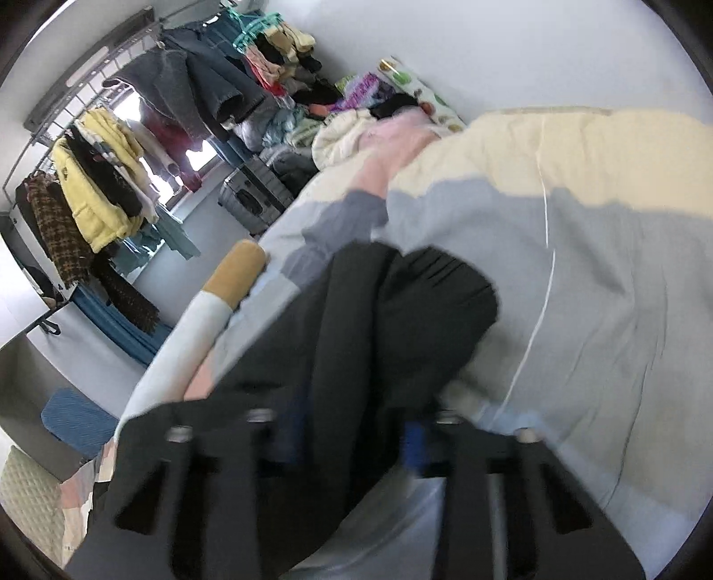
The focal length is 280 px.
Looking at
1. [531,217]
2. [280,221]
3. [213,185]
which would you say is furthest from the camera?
[213,185]

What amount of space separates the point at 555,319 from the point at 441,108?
1389mm

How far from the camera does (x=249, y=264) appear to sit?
468 millimetres

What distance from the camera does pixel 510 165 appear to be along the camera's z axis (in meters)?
0.214

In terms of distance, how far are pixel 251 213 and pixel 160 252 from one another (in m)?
0.876

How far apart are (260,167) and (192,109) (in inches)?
23.68

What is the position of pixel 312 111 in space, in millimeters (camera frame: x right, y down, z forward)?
(-254, -1127, 1415)

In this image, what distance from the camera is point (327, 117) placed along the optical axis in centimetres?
134.3

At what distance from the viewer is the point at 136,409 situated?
0.268 meters

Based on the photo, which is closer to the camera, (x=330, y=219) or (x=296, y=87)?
(x=330, y=219)

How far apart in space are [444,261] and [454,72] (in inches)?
53.73

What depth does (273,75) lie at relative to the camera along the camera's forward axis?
1.057m

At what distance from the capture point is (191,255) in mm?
1374

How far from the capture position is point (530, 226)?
0.554ft

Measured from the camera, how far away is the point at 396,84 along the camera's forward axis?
1.143 metres

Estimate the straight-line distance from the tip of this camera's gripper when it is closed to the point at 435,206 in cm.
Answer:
18.4

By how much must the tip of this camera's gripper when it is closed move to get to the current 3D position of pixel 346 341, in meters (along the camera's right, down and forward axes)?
(-0.004, -0.019, -0.025)

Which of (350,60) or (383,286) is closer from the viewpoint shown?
(383,286)

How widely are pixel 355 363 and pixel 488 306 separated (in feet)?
0.209

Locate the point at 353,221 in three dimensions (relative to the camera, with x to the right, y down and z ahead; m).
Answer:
(0.000, -0.099, 0.369)

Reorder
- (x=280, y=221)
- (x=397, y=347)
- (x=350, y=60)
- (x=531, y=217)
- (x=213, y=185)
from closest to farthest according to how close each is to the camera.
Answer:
(x=397, y=347)
(x=531, y=217)
(x=280, y=221)
(x=350, y=60)
(x=213, y=185)

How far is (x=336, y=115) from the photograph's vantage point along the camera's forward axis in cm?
130.2

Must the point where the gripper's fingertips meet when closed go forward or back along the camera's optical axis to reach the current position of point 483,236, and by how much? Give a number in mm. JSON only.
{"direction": "forward", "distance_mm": 65}

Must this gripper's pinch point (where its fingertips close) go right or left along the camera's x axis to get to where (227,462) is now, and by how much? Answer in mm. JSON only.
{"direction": "left", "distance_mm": 31}

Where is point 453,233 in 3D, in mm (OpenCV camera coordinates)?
(85, -51, 217)

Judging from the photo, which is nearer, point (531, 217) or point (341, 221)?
point (531, 217)

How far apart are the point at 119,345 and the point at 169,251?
859mm
